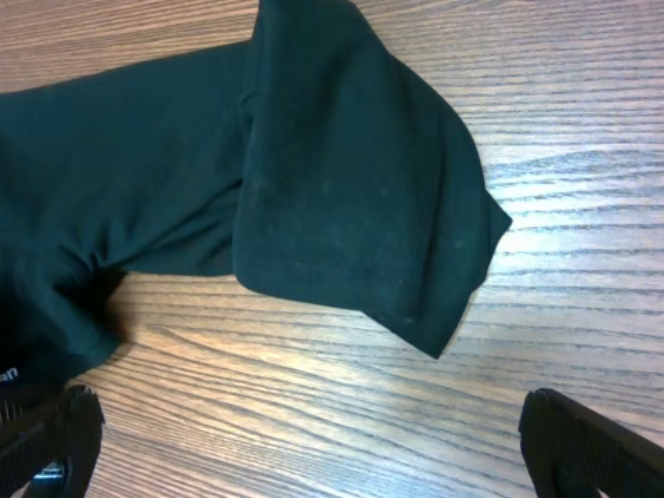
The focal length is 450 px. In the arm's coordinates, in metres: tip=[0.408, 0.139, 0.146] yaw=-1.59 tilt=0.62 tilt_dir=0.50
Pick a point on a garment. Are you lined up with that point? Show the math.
Garment: pixel (263, 158)
Where the gripper would land if lowered straight down: (408, 341)
Gap right in the image ~ -0.071 m
Gap up in the image ~ 0.098 m
Image right, in the arm's axes = (cos(yaw), sin(yaw)) = (cos(-1.59), sin(-1.59)) = (-0.019, -1.000)
Image up, in the arm's axes = (-sin(yaw), cos(yaw)) = (1.000, -0.019)
Move = gap right * image right + gap up * image up = -0.071 * (-0.019, -1.000) + 0.098 * (1.000, -0.019) = (0.099, 0.069) m
New position = tip + move = (0.408, 0.139) + (0.099, 0.069) = (0.507, 0.208) m
Length of the move = sqrt(0.099**2 + 0.069**2) = 0.121 m
Lined up (within 0.02 m)? 0.121 >= 0.02, so no
